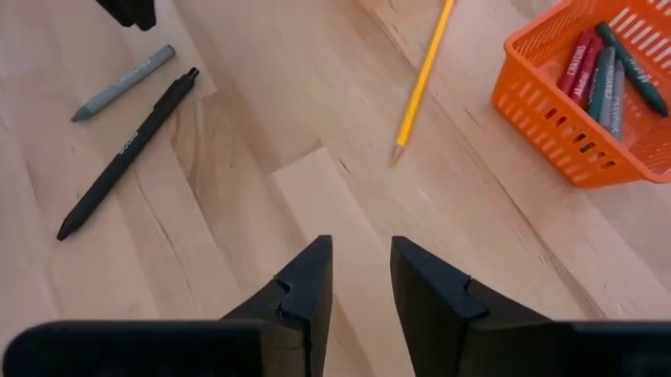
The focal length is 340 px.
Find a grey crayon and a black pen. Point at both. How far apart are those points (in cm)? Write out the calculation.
Grey crayon: at (103, 98), depth: about 24.4 cm
Black pen: at (175, 93), depth: about 24.4 cm
Gap across the image: about 5.3 cm
Depth gap = 24.4 - 24.4 = 0.0 cm
Straight-line distance = sqrt(gap across the image^2 + depth gap^2) = sqrt(5.3^2 + 0.0^2) = 5.3 cm
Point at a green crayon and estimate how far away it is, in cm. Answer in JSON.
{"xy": [636, 74], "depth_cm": 25.2}
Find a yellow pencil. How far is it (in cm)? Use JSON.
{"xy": [423, 79], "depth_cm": 25.2}
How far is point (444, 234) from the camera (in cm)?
21.8
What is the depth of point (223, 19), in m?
0.275
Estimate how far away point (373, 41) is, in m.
0.270
